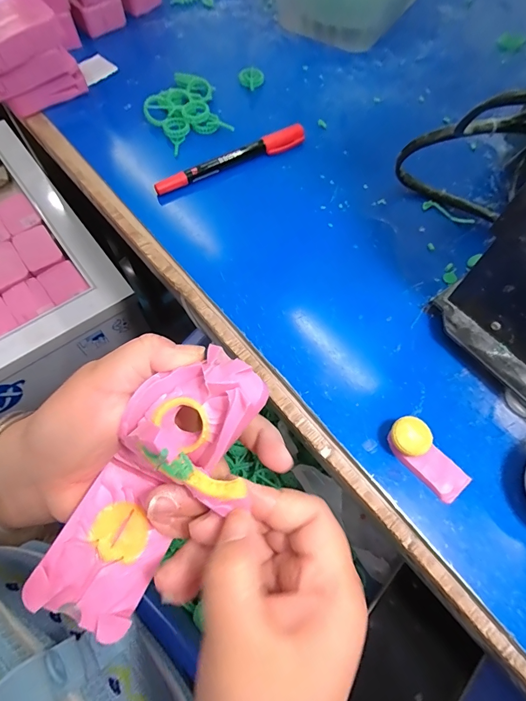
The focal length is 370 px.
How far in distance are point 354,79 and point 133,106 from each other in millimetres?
221

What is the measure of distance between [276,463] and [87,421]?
0.086 meters

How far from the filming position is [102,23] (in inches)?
15.76

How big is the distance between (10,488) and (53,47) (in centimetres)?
34.5

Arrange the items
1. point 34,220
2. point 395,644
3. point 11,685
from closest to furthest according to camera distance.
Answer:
1. point 11,685
2. point 395,644
3. point 34,220

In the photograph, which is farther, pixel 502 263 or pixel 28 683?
pixel 502 263

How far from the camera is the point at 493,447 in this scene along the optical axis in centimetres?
21.1

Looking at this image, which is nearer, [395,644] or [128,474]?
[128,474]

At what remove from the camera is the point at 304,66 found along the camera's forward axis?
0.379 m

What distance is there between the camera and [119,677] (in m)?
0.214

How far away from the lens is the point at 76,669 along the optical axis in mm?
180

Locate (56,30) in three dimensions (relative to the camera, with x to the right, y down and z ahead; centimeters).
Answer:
(-16.6, -25.8, 29.9)

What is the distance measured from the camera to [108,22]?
0.404 meters

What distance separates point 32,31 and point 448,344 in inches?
15.53

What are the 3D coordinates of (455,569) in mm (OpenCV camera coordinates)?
(96, 109, 184)

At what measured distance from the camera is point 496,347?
0.732ft

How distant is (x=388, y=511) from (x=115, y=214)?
0.280 m

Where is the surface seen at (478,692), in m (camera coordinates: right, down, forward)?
(0.152, 0.242, 0.261)

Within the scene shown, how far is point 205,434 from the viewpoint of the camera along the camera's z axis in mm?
163

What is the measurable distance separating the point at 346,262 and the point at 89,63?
1.139ft

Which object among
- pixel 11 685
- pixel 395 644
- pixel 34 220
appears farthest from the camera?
pixel 34 220

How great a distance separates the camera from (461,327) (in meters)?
0.228

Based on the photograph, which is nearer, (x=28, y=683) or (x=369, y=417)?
(x=28, y=683)
